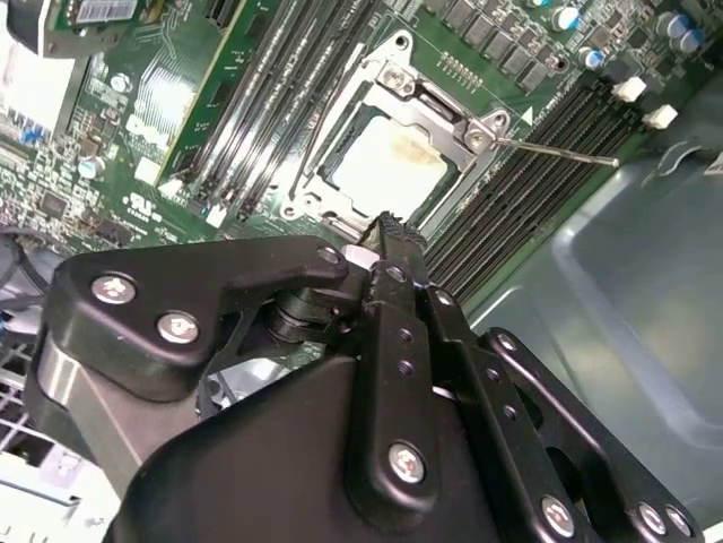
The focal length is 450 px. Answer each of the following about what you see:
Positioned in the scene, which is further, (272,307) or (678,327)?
(678,327)

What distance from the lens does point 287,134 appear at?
205 mm

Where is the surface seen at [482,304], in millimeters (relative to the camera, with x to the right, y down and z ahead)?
(70, 20, 253)

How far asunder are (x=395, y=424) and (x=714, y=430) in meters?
0.117

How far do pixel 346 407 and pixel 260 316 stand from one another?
42 mm

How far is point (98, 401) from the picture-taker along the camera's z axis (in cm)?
6.4

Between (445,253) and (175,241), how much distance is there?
14.4cm

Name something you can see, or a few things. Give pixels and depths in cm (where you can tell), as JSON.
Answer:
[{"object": "thin locking lever rod", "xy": [556, 152]}, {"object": "cpu", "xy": [390, 171], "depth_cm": 20.8}]

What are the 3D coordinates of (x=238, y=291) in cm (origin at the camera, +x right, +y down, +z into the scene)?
(-2.3, 0.4, 8.7)

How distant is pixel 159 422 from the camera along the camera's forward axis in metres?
0.065

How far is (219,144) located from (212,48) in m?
0.040

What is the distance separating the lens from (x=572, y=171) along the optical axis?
21.3 cm

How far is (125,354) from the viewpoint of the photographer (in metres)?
0.063

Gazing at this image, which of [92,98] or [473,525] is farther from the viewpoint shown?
[92,98]

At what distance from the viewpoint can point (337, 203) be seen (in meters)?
0.218

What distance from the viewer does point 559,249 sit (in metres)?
0.227

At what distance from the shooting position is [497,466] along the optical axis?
0.072 meters

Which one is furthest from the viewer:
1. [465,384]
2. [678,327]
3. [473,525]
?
[678,327]
